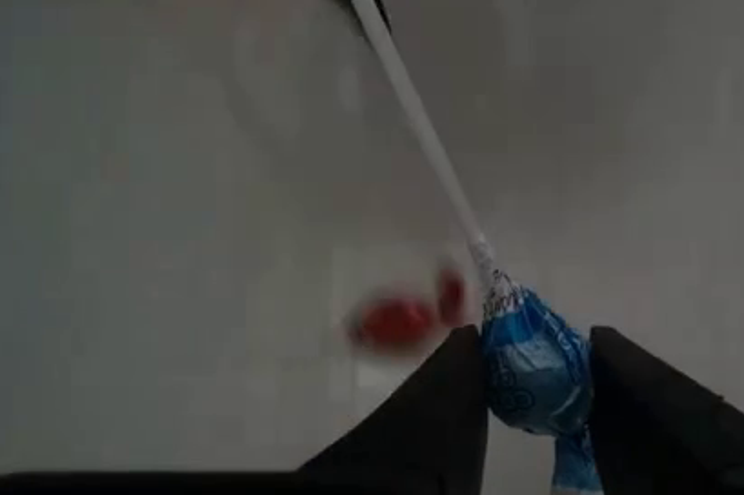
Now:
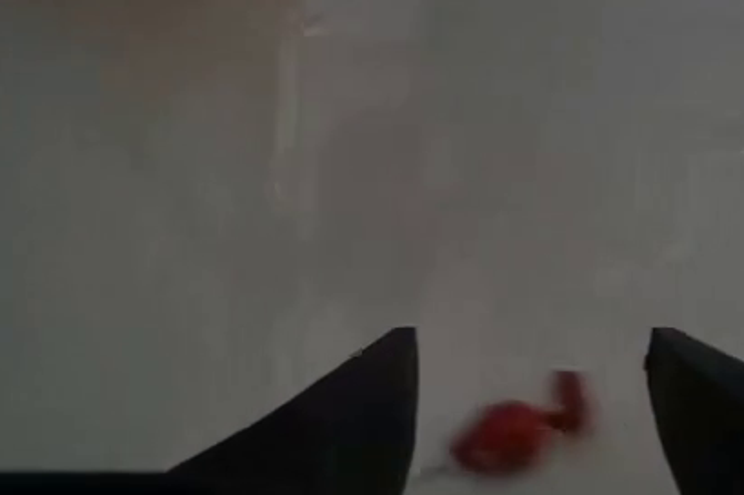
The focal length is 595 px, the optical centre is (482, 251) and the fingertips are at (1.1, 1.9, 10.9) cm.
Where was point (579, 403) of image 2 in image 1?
[459, 302]
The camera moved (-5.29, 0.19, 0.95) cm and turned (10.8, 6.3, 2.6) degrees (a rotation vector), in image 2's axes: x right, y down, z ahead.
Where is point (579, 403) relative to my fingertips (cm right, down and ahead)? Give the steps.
In image 1: (459, 302)
Lens distortion: small
With the camera's turn undone = (459, 302) rotated by (-10.8, -6.3, -2.6) degrees = (396, 422)
Disparity in x = 396 - 579 = -183 px
Pixels from centre = 396 - 482 = -86 px
Depth = (focal length * move right - pixels from centre * move ahead) / disparity = (595 * (-5.29) - (-86) * 0.95) / (-183) = (-3147.55 - (-81.7)) / (-183) = -3065.85 / (-183) = 16.8 cm
Right of the camera = (x - centre x) * depth / focal length = (579 - 482) * 16.8 / 595 = 2.7 cm
Down from the camera = (y - centre y) * depth / focal length = (403 - 251) * 16.8 / 595 = 4.3 cm
From the fingertips = (right, down, depth) - fingertips = (2.7, 4.3, 16.8) - (1.1, 1.9, 10.9) = (1.6, 2.4, 5.9) cm
Would the fingertips close on that exact spot? no
